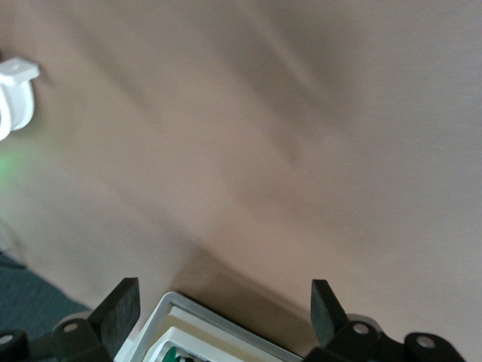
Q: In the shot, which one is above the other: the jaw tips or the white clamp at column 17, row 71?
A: the white clamp at column 17, row 71
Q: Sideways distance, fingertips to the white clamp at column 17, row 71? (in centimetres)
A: 15.5 to the left
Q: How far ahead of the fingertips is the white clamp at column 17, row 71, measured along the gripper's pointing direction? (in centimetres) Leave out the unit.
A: 6.0
